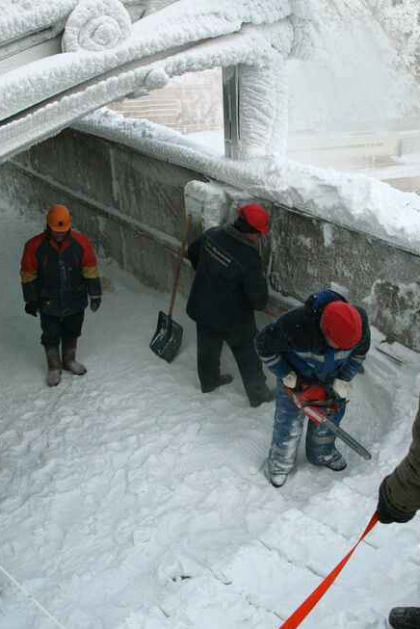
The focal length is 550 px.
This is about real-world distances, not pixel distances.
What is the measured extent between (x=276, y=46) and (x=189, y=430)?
3171 millimetres

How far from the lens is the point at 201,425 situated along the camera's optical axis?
14.2ft

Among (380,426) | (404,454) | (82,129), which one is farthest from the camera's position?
(82,129)

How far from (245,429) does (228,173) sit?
2156mm

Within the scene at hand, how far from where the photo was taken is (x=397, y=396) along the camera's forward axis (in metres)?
3.50

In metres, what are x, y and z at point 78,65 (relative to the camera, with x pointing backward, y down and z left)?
(-3.57, -1.56, 0.83)

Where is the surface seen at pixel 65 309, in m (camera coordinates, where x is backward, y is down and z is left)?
(-4.84, -0.04, 1.24)

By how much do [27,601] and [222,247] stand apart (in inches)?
101

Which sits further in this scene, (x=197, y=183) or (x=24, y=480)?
(x=197, y=183)

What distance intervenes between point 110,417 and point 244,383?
1128mm

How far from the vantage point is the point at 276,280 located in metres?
4.55

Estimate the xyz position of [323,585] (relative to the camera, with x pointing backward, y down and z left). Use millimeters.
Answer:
(-1875, 939, -393)

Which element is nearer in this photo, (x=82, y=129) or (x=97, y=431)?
(x=97, y=431)

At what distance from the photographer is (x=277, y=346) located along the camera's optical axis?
3.23 m

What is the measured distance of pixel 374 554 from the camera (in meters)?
2.50

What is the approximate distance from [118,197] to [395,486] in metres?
5.38

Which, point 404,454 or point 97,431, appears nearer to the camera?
point 404,454

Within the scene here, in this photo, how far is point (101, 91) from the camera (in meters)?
3.78

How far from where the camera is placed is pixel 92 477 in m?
3.95

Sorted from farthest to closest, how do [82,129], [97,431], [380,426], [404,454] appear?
[82,129]
[97,431]
[380,426]
[404,454]

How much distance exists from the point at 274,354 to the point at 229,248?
3.60 feet

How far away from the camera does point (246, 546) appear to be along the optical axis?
2767mm

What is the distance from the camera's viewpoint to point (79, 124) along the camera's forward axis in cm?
691
